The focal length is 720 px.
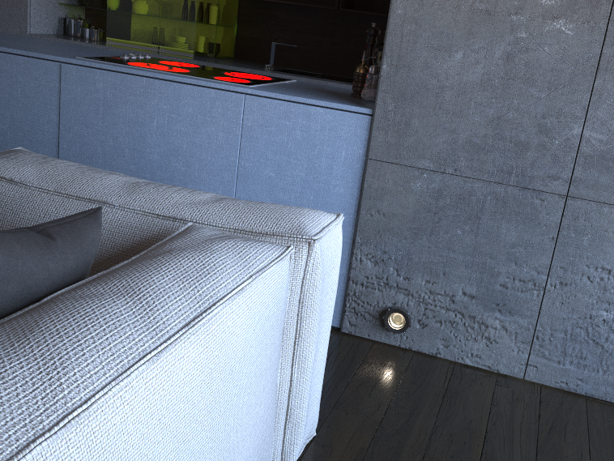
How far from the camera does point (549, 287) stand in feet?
7.89

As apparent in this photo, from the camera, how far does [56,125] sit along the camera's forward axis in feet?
9.57

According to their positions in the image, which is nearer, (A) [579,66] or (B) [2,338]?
(B) [2,338]

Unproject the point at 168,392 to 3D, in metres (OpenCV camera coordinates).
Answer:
(-0.21, 0.24, 1.07)

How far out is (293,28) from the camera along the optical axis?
5.58 metres

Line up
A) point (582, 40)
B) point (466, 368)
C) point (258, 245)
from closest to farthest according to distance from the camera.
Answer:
point (258, 245) → point (582, 40) → point (466, 368)

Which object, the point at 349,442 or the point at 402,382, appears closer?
the point at 349,442

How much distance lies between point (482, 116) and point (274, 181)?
0.78 m

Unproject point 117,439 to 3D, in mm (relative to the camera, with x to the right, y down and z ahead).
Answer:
(-249, 275, 947)

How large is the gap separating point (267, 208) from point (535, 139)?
40.7 inches

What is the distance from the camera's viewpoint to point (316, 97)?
2604mm

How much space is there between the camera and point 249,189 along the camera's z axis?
106 inches

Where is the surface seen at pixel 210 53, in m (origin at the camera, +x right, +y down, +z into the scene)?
(-0.73, -1.35, 5.46)

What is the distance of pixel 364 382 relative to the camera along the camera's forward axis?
7.74 ft

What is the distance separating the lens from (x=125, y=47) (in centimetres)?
546

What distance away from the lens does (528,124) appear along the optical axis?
231cm

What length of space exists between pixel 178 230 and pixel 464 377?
1325 millimetres

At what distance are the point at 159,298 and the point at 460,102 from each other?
4.89 feet

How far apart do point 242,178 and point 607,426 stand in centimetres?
151

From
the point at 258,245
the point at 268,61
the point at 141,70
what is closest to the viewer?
the point at 258,245

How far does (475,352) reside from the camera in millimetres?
2546

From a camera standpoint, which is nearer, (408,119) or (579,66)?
(579,66)

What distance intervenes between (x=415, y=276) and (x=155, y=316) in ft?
5.08
